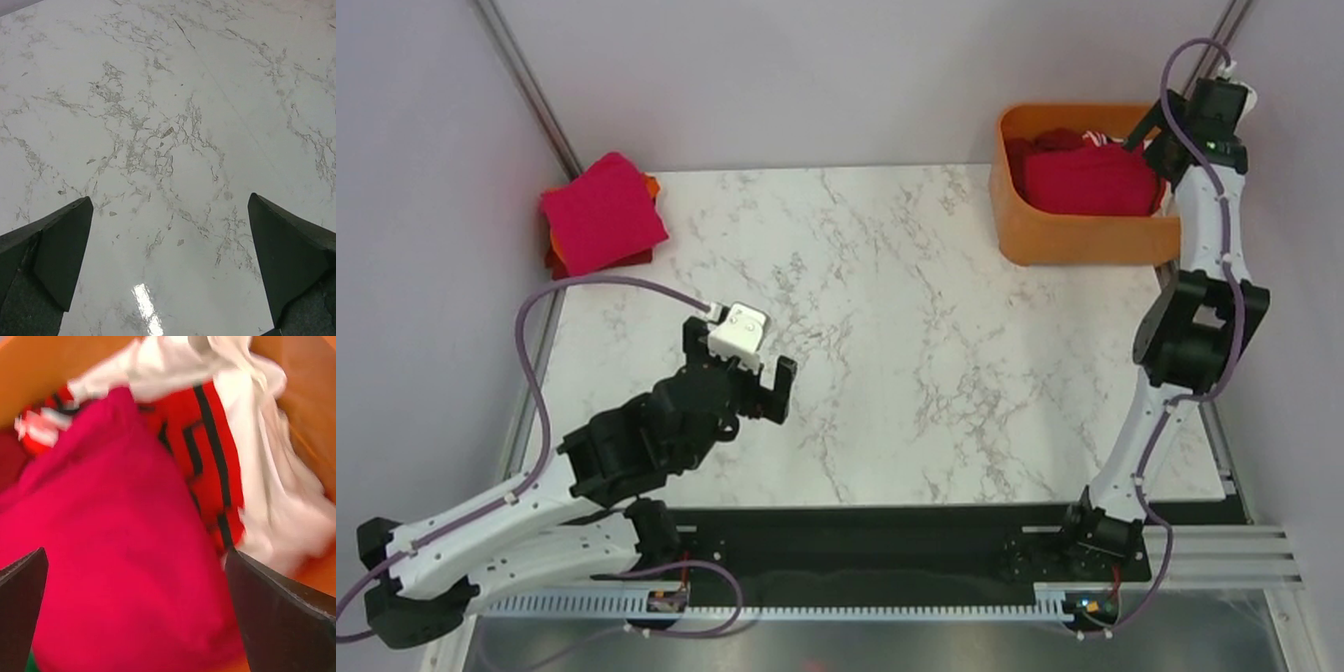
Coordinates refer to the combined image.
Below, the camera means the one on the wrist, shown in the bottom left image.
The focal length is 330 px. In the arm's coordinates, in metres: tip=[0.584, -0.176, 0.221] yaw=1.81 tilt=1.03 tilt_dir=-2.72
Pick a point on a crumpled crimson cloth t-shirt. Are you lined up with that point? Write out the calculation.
Crumpled crimson cloth t-shirt: pixel (107, 495)
Spot straight below the gripper: (167, 558)
Offset right in the image ≈ -0.040 m
Offset up in the image ≈ 0.044 m
Image right, in the arm's axes = (cos(yaw), sin(yaw)) = (cos(1.81), sin(1.81)) = (-0.237, 0.972)
Image up, in the arm's axes = (-sin(yaw), cos(yaw)) = (-0.972, -0.237)
Move = offset right × image right + offset up × image up = -0.040 × (-0.237, 0.972) + 0.044 × (-0.972, -0.237) = (-0.033, -0.049) m
New position = tip + move = (0.584, -0.176) + (-0.033, -0.049) = (0.551, -0.225) m
Distance to move = √((-0.033)² + (-0.049)²) = 0.059 m
Lined up (within 0.02 m)? 0.059 ≥ 0.02, so no
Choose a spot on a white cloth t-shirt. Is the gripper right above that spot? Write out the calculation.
White cloth t-shirt: pixel (266, 478)
Spot straight below the gripper: (167, 558)
Offset right in the image ≈ 0.067 m
Offset up in the image ≈ 0.056 m
Image right, in the arm's axes = (cos(yaw), sin(yaw)) = (cos(1.81), sin(1.81)) = (-0.237, 0.972)
Image up, in the arm's axes = (-sin(yaw), cos(yaw)) = (-0.972, -0.237)
Move = offset right × image right + offset up × image up = 0.067 × (-0.237, 0.972) + 0.056 × (-0.972, -0.237) = (-0.070, 0.052) m
New position = tip + move = (0.584, -0.176) + (-0.070, 0.052) = (0.514, -0.124) m
Distance to move = √((-0.070)² + 0.052²) = 0.087 m
Lined up (within 0.02 m)? 0.087 ≥ 0.02, so no
